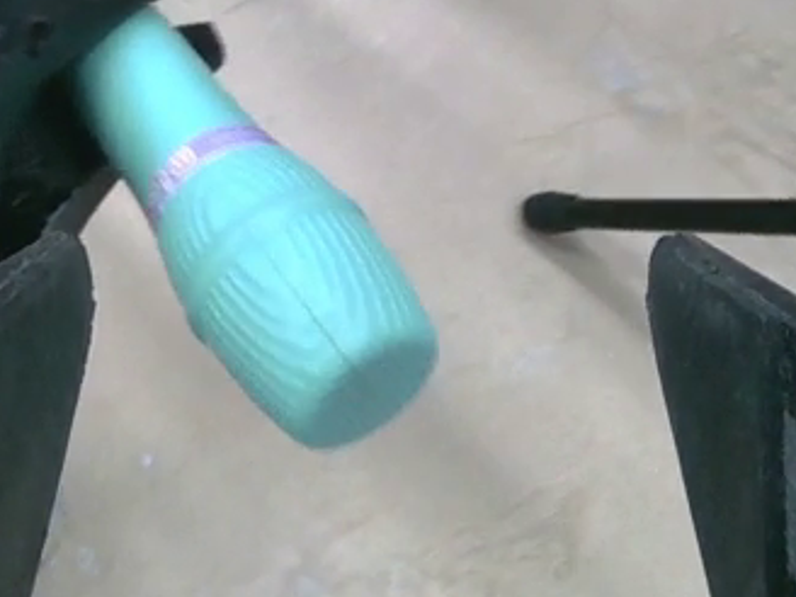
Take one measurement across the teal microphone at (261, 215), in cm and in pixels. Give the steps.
Actual size: about 4.0 cm
Edge pixels: (175, 291), (314, 170)
Apparent size = sqrt((314 - 175)^2 + (291 - 170)^2) = 184 px
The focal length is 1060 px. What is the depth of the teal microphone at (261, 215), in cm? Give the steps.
Distance = focal length * actual size / apparent size = 1060 * 4.0 / 184 = 23.0 cm
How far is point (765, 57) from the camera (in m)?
0.485
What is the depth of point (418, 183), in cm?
46.5
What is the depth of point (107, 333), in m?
0.444
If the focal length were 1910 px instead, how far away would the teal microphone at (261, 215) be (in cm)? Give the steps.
Distance = focal length * actual size / apparent size = 1910 * 4.0 / 184 = 41.5 cm
